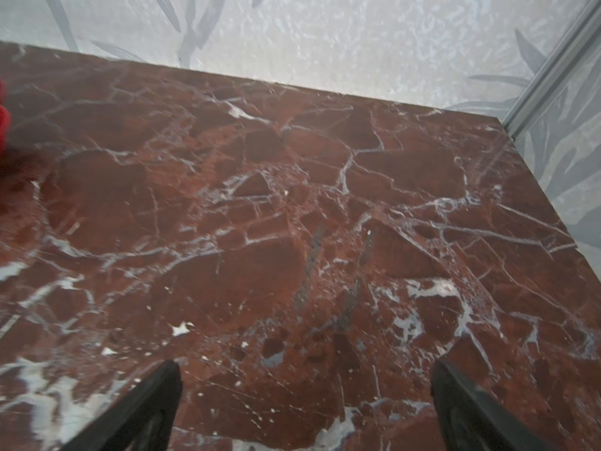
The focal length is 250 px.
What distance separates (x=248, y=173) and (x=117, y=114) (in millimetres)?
209

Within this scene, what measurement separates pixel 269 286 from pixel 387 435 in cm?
13.3

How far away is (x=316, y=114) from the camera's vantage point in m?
0.395

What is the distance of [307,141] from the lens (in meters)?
0.353

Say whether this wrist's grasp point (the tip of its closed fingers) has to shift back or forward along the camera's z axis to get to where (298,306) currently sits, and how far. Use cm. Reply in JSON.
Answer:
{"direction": "forward", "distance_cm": 12.6}

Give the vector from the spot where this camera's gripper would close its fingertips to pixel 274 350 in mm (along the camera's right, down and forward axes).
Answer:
(-20, 40, 104)

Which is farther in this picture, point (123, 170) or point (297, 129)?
point (297, 129)

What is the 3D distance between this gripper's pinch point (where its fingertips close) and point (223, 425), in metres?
0.117

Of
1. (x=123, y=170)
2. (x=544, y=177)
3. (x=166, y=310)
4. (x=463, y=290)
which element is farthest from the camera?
(x=544, y=177)

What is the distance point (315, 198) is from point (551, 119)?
42.5 centimetres

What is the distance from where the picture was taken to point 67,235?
24.0cm

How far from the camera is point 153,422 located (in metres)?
0.079

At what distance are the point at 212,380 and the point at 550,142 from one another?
1.840 feet

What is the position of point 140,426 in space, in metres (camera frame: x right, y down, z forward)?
(-0.045, 0.053, 0.072)

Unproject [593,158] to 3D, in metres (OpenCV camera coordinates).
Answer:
(0.395, -0.085, 0.338)

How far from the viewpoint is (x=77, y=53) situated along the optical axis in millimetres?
437

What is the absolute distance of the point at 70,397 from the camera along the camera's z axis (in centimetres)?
17.1

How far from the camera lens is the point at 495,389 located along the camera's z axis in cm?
19.6

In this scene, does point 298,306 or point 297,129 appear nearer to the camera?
point 298,306

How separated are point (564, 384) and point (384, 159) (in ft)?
0.886

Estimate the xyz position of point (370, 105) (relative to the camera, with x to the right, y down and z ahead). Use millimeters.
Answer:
(117, -189, 424)

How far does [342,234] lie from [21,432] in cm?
26.7

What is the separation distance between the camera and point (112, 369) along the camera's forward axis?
0.596 feet

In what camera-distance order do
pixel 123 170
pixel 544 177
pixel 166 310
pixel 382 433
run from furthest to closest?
pixel 544 177
pixel 123 170
pixel 166 310
pixel 382 433

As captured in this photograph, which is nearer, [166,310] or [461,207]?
[166,310]

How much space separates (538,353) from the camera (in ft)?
0.704

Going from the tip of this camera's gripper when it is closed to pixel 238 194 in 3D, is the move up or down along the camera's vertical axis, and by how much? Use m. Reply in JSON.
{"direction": "up", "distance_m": 0.083}
